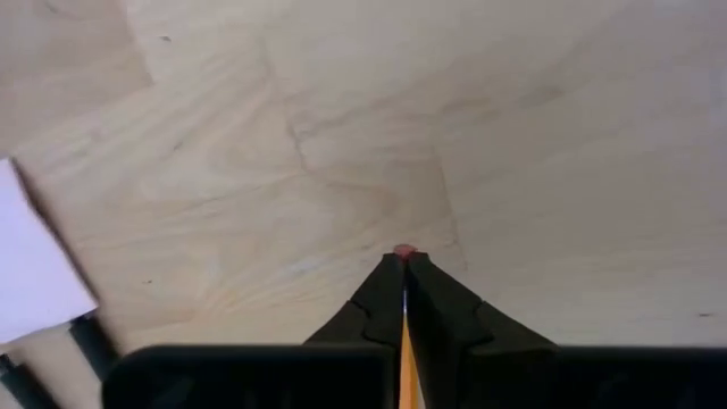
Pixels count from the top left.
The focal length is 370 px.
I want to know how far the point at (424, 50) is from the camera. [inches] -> Depth: 4.2 inches.
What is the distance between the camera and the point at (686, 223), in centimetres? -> Looks like 10.3 centimetres.
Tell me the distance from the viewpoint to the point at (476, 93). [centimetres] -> Roughly 10.6 centimetres from the viewpoint.
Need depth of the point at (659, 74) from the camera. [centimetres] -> Roughly 9.5 centimetres from the viewpoint.
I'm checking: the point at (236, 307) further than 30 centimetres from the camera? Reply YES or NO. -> NO
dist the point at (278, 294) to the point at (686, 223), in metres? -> They're about 0.135 metres apart.
